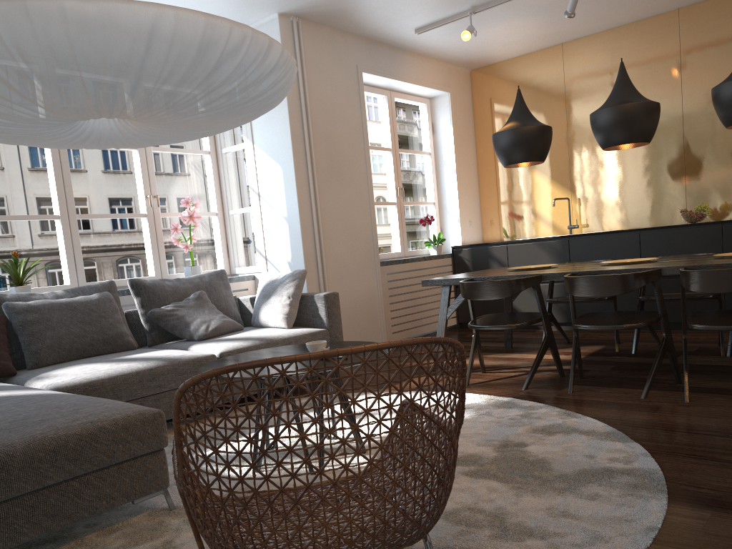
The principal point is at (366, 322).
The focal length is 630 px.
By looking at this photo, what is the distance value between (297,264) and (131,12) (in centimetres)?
342

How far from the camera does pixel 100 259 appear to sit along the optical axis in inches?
1967

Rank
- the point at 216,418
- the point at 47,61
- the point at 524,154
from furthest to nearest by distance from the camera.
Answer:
1. the point at 524,154
2. the point at 216,418
3. the point at 47,61

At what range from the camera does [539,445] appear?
2730 millimetres

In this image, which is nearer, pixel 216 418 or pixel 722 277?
pixel 722 277

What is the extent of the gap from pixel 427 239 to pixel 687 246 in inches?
1911

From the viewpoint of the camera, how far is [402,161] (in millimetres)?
52112

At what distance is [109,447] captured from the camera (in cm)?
218

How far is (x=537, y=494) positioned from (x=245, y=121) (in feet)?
6.03

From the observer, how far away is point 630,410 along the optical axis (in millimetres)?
3154

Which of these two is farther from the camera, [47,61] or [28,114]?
[28,114]

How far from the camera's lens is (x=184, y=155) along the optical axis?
51747 mm

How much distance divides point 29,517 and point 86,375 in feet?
4.33

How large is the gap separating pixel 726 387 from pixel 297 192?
3261 mm

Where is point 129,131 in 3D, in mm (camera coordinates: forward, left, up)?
(2493, 935, 750)

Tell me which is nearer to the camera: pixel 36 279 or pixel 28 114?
pixel 28 114

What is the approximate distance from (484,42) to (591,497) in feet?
16.7

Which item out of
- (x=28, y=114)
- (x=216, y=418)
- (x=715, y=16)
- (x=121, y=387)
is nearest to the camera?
(x=28, y=114)

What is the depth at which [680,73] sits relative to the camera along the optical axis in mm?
5673

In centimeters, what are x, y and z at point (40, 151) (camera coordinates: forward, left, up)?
(4827, 2486, 1305)

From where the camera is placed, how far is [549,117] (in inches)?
256

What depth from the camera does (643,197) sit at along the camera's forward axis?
6.03 m

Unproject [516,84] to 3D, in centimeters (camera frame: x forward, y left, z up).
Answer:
(667, -159, 250)
